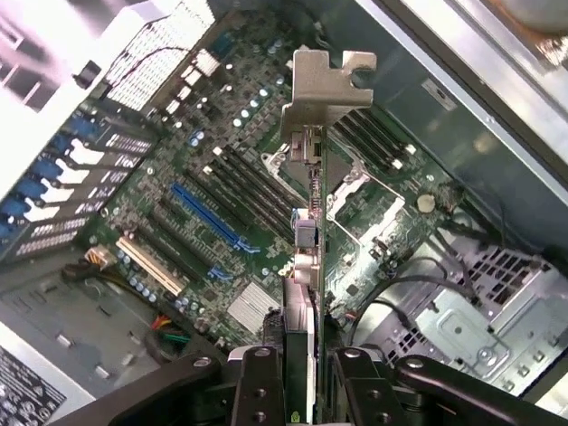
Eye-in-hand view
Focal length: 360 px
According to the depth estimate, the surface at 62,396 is 25 cm from the camera.
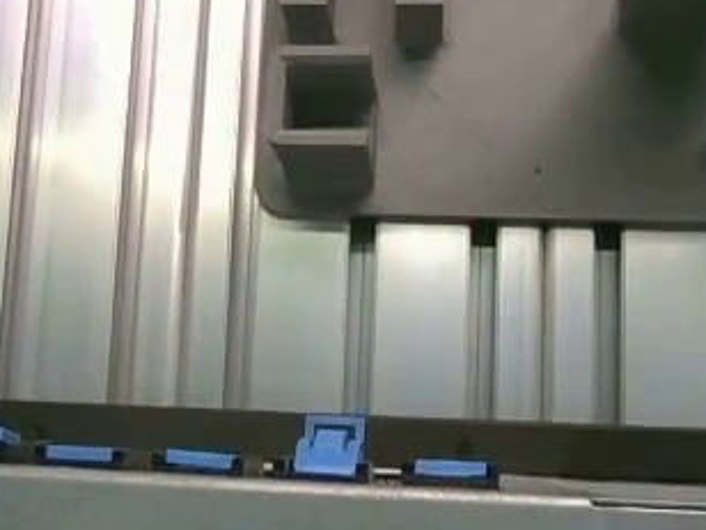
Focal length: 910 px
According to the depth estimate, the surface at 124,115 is 32 cm from the camera.
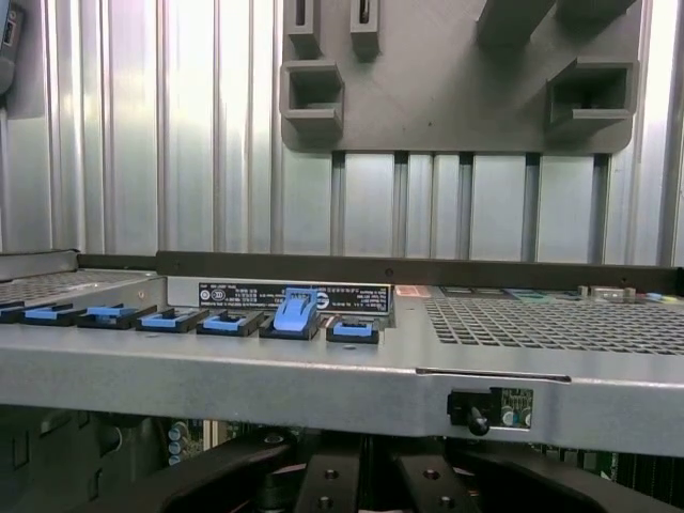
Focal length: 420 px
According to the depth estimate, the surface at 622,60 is 21 cm from the camera.
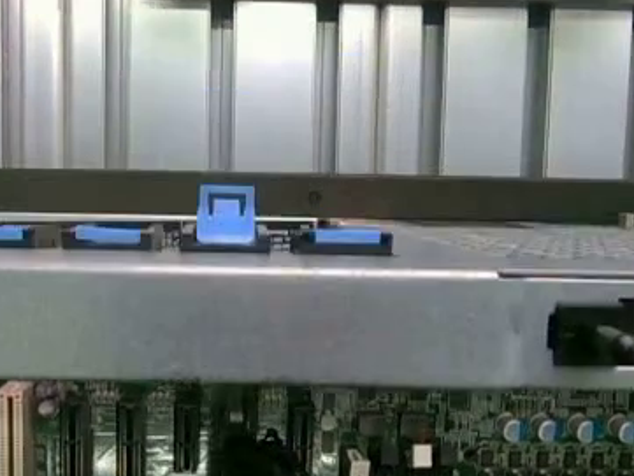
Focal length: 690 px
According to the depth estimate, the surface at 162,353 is 10 cm from the camera.
